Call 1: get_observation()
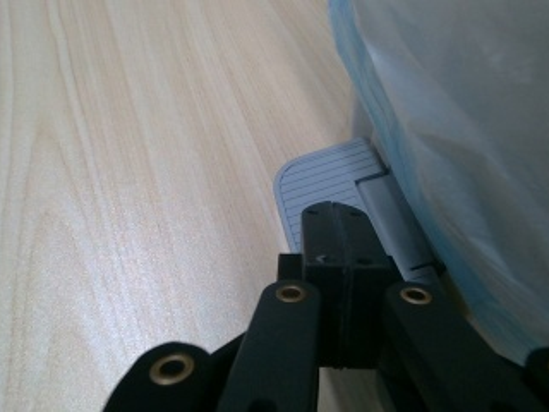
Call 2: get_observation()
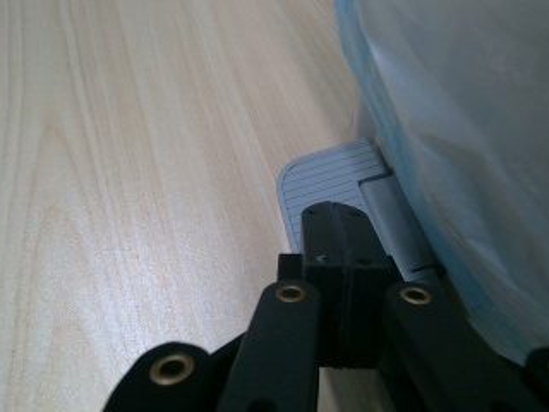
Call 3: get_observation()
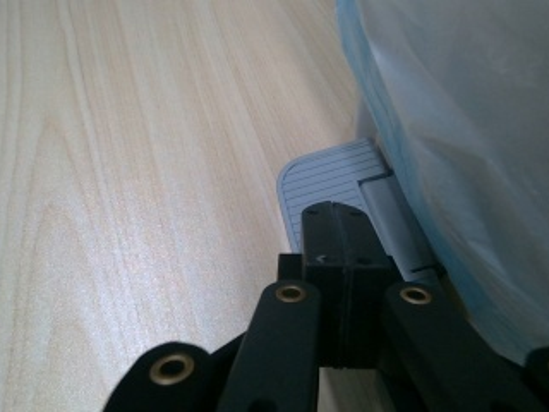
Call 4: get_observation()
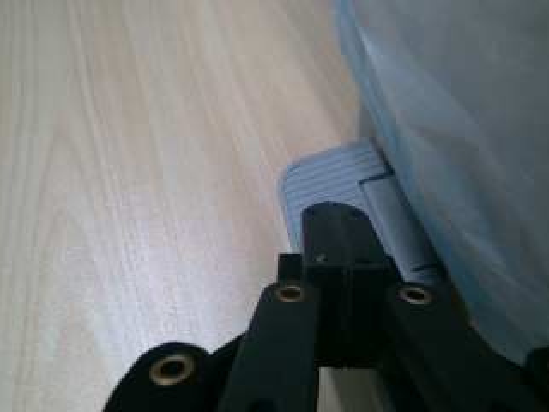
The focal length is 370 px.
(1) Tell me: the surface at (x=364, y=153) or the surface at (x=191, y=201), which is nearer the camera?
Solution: Of the surface at (x=364, y=153) and the surface at (x=191, y=201), the shallower in depth is the surface at (x=364, y=153).
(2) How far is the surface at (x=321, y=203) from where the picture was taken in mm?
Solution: The surface at (x=321, y=203) has a depth from the camera of 98 mm.
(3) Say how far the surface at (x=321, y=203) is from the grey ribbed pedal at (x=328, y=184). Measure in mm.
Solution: The surface at (x=321, y=203) and the grey ribbed pedal at (x=328, y=184) sit about 13 mm from each other.
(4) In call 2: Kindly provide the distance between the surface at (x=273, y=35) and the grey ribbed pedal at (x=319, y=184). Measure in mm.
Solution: A string stretched from the surface at (x=273, y=35) to the grey ribbed pedal at (x=319, y=184) would measure 108 mm.
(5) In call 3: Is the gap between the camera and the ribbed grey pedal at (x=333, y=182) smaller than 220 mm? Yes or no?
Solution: yes
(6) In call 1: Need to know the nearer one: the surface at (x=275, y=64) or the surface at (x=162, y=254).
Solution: In the depth comparison of the surface at (x=275, y=64) and the surface at (x=162, y=254), the closer one is the surface at (x=162, y=254).
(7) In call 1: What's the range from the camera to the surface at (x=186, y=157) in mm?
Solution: The estimated depth of the surface at (x=186, y=157) from the camera is 147 mm.
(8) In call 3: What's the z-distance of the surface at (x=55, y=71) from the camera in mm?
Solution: The surface at (x=55, y=71) appears at a camera distance of 171 mm.
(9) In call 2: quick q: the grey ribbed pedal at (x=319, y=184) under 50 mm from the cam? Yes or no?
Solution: no
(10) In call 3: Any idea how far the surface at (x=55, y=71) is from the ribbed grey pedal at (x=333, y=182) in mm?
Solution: A string stretched from the surface at (x=55, y=71) to the ribbed grey pedal at (x=333, y=182) would measure 141 mm.
